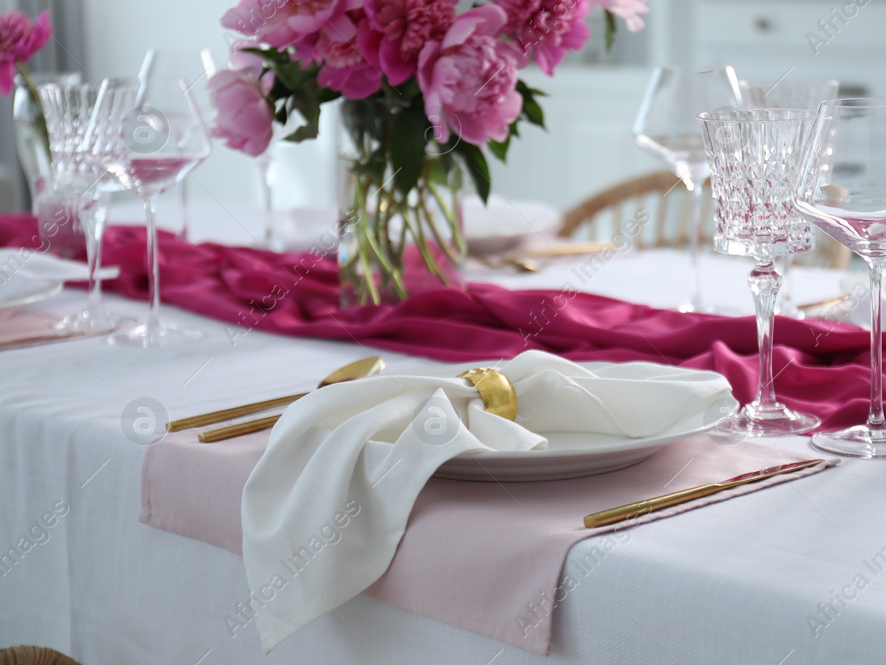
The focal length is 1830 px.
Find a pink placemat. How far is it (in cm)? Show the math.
Position in the image: (461, 524)
Edges: (145, 519), (830, 464)
Apparent span = √((830 − 145)² + (519 − 464)²) = 687 px
True span ≈ 41.1 cm
Distance from the camera = focal length × true span / apparent span = 1830 × 41.1 / 687 = 109.5 cm
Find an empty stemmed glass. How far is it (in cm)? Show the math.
Position in the image: (876, 218)
Edges: (876, 99), (876, 455)
Apparent span = 455 − 99 = 356 px
True span ≈ 22.4 cm
Distance from the camera = focal length × true span / apparent span = 1830 × 22.4 / 356 = 115.1 cm
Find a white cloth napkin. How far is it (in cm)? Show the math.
Position in the image: (402, 445)
Edges: (244, 540), (720, 375)
Apparent span = √((720 − 244)² + (540 − 375)²) = 504 px
True span ≈ 30.8 cm
Distance from the camera = focal length × true span / apparent span = 1830 × 30.8 / 504 = 111.8 cm
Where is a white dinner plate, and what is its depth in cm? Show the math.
Position in the image: (571, 454)
Edges: (436, 475), (725, 417)
Apparent span = √((725 − 436)² + (475 − 417)²) = 295 px
True span ≈ 18.2 cm
Distance from the camera = focal length × true span / apparent span = 1830 × 18.2 / 295 = 112.9 cm
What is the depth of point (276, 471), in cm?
112.9
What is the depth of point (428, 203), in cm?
165.6
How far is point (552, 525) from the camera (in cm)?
106.9
